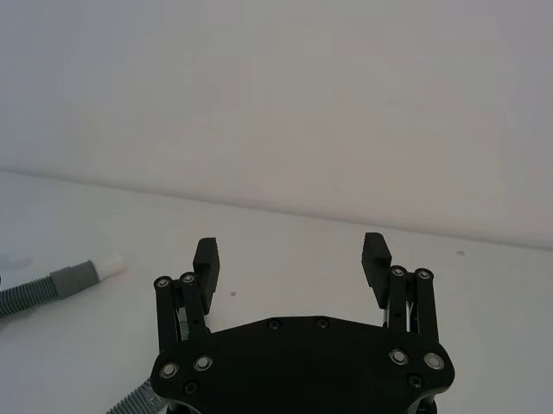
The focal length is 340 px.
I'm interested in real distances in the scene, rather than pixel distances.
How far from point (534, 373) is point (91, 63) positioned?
581 mm

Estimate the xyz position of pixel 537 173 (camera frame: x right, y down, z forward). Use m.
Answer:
(0.289, -0.037, 0.374)

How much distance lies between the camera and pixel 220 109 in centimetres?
43.4

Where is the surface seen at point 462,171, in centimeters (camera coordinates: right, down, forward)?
(21.7, -4.2, 39.6)

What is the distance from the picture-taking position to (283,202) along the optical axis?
0.486 m

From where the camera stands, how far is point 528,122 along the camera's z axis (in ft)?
1.155

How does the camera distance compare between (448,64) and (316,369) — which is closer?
(316,369)

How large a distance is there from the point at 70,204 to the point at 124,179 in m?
0.085

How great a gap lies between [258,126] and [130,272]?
23.2 cm

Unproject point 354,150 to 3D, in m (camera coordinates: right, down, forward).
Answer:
(0.094, -0.069, 0.416)

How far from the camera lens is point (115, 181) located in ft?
1.780

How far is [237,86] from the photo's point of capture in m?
0.412

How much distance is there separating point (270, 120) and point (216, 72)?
87mm

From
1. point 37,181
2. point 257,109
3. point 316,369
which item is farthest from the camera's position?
point 37,181

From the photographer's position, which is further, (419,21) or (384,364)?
(419,21)

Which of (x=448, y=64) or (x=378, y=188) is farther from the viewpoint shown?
(x=378, y=188)

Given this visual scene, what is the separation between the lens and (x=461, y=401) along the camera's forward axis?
0.827 feet

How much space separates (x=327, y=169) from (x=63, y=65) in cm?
37.8

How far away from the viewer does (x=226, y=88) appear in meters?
0.417

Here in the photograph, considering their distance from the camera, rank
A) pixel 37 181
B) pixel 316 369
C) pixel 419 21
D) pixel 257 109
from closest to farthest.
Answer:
1. pixel 316 369
2. pixel 419 21
3. pixel 257 109
4. pixel 37 181

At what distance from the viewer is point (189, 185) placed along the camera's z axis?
20.18 inches

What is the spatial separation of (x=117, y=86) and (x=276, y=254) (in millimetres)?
309

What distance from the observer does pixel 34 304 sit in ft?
1.015
